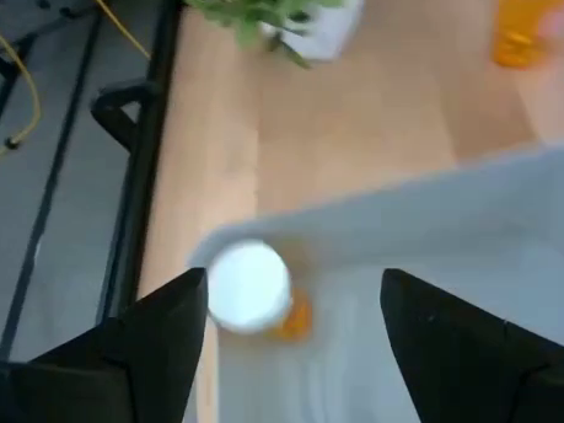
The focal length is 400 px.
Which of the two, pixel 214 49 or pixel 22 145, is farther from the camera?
pixel 22 145

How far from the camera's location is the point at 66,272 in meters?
1.46

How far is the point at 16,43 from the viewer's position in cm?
244.0

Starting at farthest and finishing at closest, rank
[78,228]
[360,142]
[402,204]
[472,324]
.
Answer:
[78,228] > [360,142] > [402,204] > [472,324]

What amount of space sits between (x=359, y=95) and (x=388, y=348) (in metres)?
0.19

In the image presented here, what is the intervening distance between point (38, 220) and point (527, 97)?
181.8cm

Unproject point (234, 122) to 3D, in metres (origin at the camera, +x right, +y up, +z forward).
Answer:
(-0.043, 0.078, 0.348)

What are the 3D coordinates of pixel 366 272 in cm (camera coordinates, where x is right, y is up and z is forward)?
(5.1, -3.7, 24.9)

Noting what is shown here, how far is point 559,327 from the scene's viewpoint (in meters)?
0.21

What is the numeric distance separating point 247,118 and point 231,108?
0.075ft

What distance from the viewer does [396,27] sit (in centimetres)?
33.6

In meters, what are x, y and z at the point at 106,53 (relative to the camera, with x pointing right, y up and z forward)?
(-0.927, 0.833, 2.027)

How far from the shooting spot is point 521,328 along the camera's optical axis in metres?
0.07

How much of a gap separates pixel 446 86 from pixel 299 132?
110 millimetres

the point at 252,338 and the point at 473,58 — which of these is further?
the point at 473,58

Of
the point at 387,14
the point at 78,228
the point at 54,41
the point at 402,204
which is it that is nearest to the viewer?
the point at 402,204

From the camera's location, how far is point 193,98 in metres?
0.38

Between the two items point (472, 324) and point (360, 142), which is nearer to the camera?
point (472, 324)

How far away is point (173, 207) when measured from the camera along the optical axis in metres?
0.33

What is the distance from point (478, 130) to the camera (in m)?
0.27

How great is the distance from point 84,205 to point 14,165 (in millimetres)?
630

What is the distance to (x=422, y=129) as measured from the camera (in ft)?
0.94

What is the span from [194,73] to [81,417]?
395 mm
